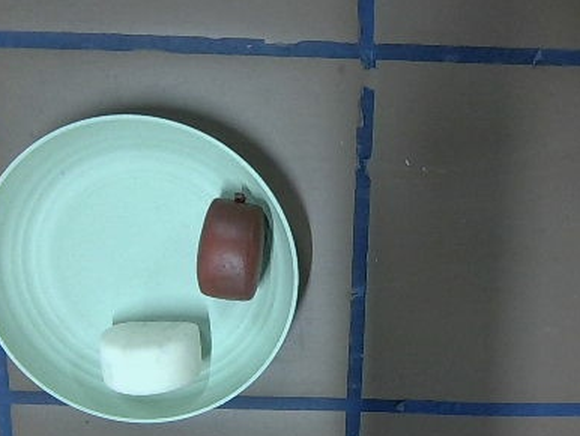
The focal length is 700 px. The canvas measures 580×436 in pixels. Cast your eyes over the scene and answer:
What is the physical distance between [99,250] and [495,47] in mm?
282

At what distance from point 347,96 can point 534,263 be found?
165 millimetres

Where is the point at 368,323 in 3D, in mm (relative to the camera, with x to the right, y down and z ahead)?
(53, 72, 468)

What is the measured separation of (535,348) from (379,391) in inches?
4.37

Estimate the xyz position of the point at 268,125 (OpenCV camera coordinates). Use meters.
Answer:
(-0.013, -0.058, 0.442)

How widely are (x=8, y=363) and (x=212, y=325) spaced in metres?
0.142

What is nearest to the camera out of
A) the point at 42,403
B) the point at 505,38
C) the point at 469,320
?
the point at 505,38

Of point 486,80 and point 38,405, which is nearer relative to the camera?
point 486,80

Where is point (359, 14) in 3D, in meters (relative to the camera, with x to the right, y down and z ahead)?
(0.043, -0.124, 0.423)

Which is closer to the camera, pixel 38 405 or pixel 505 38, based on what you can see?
pixel 505 38

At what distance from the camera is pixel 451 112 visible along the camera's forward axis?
0.433 m

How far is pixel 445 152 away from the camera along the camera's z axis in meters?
0.439

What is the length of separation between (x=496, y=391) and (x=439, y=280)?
9.1 centimetres

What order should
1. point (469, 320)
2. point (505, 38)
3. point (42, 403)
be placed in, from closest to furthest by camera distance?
1. point (505, 38)
2. point (469, 320)
3. point (42, 403)

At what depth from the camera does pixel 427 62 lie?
427 mm

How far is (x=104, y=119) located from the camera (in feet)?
1.385

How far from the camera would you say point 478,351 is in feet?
1.532

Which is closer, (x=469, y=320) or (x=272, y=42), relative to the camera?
(x=272, y=42)

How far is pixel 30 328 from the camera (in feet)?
1.537

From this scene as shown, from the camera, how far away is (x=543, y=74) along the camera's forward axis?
16.70 inches

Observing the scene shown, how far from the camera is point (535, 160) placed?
43.6 centimetres

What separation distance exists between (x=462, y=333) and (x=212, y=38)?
25.1 cm

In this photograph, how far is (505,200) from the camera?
1.454 feet
